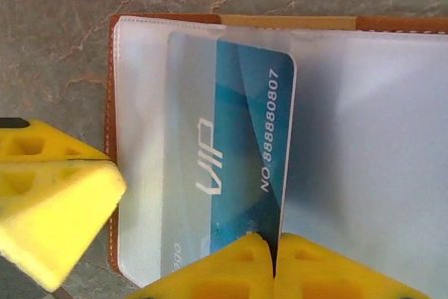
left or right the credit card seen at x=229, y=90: left
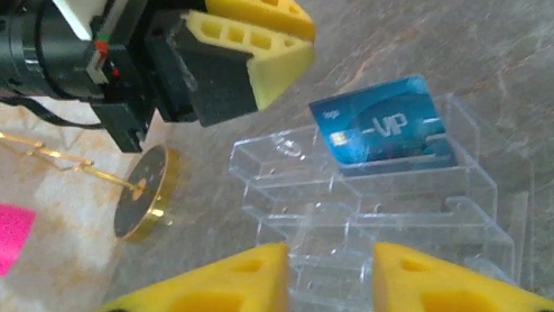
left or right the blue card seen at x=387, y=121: right
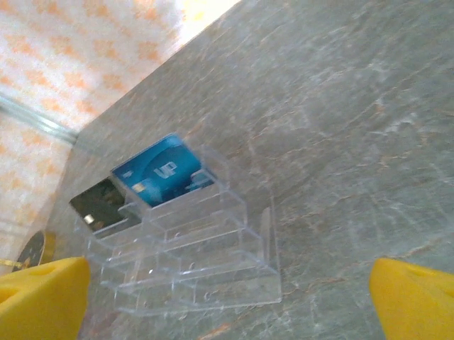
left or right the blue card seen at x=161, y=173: left
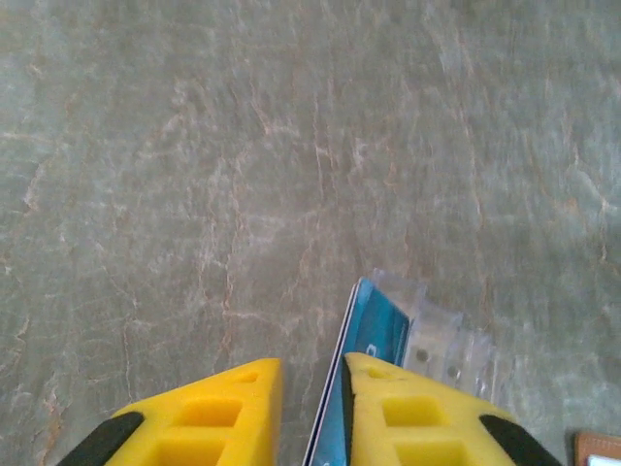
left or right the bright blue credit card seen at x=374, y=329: right
